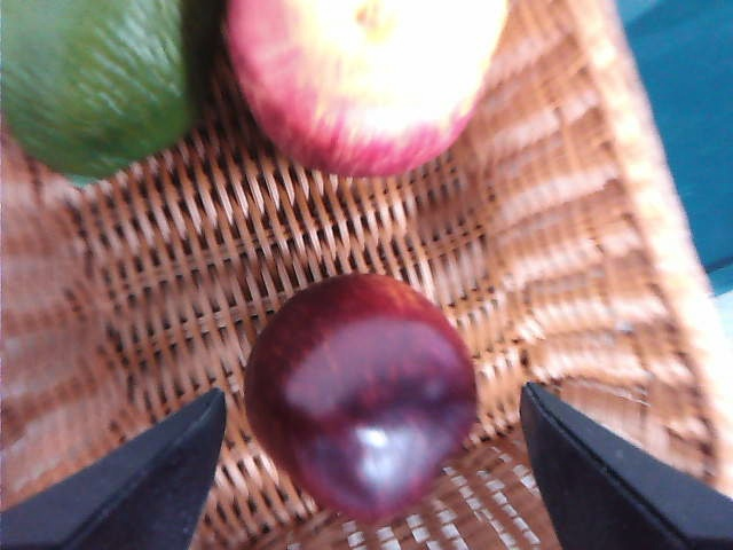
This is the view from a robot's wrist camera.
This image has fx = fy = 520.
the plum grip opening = 5.6 cm
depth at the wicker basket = 16.4 cm
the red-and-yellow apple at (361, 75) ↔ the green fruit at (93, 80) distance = 6.5 cm
